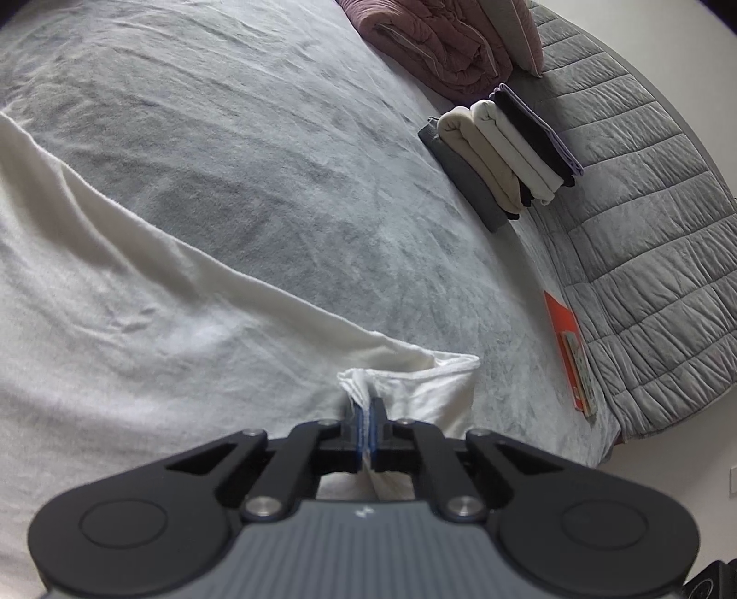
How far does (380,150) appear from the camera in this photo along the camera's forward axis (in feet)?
1.111

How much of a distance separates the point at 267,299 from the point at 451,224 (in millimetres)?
294

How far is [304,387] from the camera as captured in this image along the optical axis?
0.506 feet

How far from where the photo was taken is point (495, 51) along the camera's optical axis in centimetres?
73.5

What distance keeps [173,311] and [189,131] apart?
120 millimetres

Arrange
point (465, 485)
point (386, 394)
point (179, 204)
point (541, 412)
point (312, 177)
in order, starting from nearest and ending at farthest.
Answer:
point (465, 485) < point (179, 204) < point (386, 394) < point (312, 177) < point (541, 412)

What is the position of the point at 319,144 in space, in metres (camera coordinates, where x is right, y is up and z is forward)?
(-0.036, 0.148, 0.254)

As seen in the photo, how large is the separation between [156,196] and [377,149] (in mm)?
260

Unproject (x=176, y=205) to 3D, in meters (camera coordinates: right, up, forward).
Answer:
(-0.090, 0.058, 0.142)

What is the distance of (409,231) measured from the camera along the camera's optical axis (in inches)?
11.46

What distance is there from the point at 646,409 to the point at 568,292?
34.4cm

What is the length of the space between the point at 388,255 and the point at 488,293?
0.176 meters

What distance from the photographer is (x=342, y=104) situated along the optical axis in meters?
0.324

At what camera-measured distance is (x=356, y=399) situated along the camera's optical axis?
6.28 inches

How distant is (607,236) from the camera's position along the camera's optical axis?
678 mm

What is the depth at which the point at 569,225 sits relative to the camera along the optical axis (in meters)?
0.746

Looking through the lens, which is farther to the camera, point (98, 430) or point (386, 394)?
point (386, 394)

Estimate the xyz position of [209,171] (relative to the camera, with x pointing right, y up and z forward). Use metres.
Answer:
(-0.084, 0.084, 0.162)

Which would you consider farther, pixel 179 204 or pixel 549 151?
pixel 549 151

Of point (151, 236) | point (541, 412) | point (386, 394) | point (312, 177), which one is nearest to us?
point (151, 236)

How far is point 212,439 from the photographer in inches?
4.45

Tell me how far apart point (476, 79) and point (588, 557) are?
1.158m

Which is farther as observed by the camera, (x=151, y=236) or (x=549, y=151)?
(x=549, y=151)
